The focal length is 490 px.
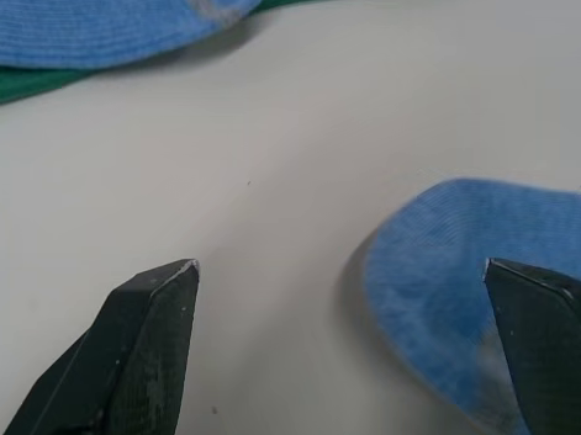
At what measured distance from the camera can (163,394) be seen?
2.99 inches

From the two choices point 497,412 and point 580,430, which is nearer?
point 580,430

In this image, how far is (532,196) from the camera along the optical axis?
0.135 metres

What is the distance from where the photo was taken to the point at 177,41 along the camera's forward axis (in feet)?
0.524

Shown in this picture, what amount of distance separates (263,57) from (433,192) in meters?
0.088

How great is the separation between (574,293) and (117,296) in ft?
0.234

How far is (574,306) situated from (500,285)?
2.3 cm

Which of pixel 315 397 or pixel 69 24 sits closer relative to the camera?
pixel 315 397

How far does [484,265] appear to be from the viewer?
121mm

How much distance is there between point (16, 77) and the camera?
0.148m

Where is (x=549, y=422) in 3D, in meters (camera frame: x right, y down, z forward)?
(0.041, 0.033, 0.076)

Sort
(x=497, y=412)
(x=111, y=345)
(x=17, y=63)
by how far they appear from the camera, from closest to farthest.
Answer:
(x=111, y=345), (x=497, y=412), (x=17, y=63)

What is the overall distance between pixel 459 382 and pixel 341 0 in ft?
0.540

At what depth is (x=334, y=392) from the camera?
11.5cm

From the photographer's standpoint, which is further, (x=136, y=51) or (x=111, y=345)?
(x=136, y=51)

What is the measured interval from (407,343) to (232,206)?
0.062m

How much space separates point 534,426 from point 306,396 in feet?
0.165

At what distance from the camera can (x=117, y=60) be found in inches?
6.14

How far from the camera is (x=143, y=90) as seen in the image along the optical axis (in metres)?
0.160

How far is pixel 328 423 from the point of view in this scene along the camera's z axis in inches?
4.37

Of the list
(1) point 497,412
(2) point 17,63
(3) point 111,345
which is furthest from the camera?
(2) point 17,63

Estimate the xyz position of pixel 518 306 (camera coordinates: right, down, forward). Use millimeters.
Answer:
(41, 16, 87)

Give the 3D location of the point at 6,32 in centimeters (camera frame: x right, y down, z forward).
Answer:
(-8.8, -5.8, 15.2)
